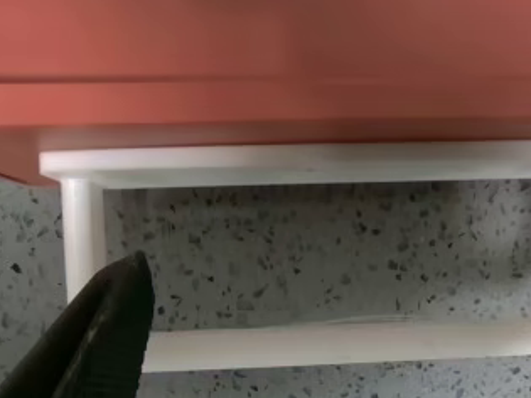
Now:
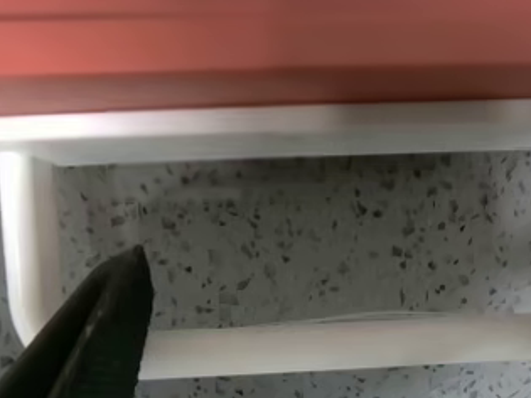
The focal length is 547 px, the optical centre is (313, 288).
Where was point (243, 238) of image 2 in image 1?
[259, 252]
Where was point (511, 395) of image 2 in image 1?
[494, 392]
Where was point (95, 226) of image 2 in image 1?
[128, 240]
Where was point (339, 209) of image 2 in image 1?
[343, 228]
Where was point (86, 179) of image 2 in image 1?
[123, 200]
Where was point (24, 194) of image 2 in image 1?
[83, 213]
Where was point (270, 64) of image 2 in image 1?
[297, 117]
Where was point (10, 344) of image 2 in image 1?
hidden
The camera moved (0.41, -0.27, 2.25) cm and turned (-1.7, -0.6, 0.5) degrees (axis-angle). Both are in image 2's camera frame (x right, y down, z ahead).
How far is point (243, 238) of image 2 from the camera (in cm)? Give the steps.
In image 1: (259, 252)
Lens distortion: small
Without the rotation = (259, 252) rotated by (1.7, 0.6, -0.5) degrees = (264, 236)
Parallax in x = 264 - 243 = 21 px
Pixels from centre = 264 - 313 = -49 px
Depth = (focal length * move right - pixels from centre * move ahead) / parallax = (547 * 0.41 - (-49) * 2.25) / 21 = (224.27 - (-110.25)) / 21 = 334.52 / 21 = 15.9 cm
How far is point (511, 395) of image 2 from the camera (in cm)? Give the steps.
In image 1: (494, 392)
Lens distortion: small
Without the rotation = (494, 392) rotated by (1.7, 0.6, -0.5) degrees = (500, 374)
Parallax in y = 374 - 395 = -21 px
Pixels from centre = 374 - 288 = 86 px
Depth = (focal length * move down - pixels from centre * move ahead) / parallax = (547 * (-0.27) - 86 * 2.25) / (-21) = (-147.69 - 193.5) / (-21) = -341.19 / (-21) = 16.2 cm
